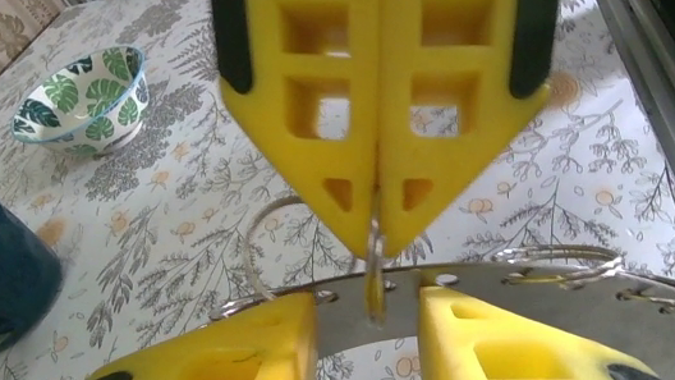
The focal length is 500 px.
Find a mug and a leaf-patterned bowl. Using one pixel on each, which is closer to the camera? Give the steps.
Mug: pixel (3, 273), depth ≈ 30.0 cm
Leaf-patterned bowl: pixel (108, 87), depth ≈ 47.9 cm
Compare the depths: 30.0 < 47.9
Closer: mug
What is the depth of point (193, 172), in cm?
39.1
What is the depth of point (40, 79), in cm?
59.9
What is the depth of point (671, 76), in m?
0.322
